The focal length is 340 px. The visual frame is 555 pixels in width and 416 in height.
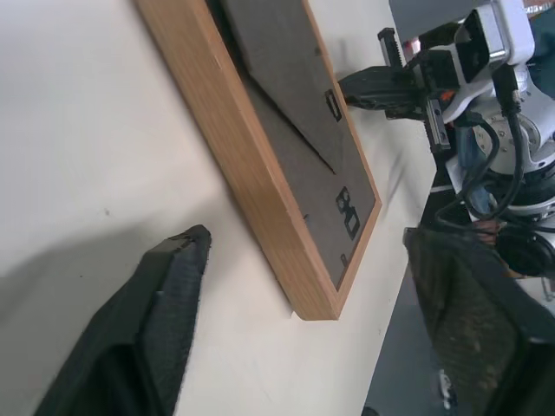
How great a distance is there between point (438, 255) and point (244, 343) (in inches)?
3.63

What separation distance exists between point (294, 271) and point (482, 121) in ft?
0.832

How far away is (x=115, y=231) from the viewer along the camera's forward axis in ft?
0.332

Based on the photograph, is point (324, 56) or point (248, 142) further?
point (324, 56)

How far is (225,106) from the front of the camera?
125 mm

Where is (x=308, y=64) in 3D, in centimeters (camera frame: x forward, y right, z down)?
(18.7, 1.7, -8.0)

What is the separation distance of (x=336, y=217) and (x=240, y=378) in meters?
0.089

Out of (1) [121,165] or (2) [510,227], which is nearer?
(1) [121,165]

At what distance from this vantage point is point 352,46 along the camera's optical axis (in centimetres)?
34.0

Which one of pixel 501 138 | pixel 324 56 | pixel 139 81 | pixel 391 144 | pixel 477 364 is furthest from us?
pixel 391 144

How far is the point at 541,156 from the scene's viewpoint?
298mm

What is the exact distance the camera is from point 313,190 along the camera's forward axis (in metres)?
0.161

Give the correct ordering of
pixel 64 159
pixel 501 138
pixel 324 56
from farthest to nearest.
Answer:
pixel 501 138 → pixel 324 56 → pixel 64 159

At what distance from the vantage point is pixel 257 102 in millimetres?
133

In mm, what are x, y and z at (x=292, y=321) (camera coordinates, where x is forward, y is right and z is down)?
(177, 8, 58)

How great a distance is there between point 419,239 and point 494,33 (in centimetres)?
19.6

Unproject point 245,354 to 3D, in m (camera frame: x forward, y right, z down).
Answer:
(0.142, -0.013, 0.060)

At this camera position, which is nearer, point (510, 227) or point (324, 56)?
point (324, 56)

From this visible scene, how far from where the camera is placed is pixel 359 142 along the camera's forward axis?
23.5 centimetres

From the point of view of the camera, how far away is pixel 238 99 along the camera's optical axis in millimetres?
123

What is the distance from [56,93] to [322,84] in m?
0.141

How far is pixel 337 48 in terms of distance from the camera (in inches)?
12.27

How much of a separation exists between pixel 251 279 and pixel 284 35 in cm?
11.7
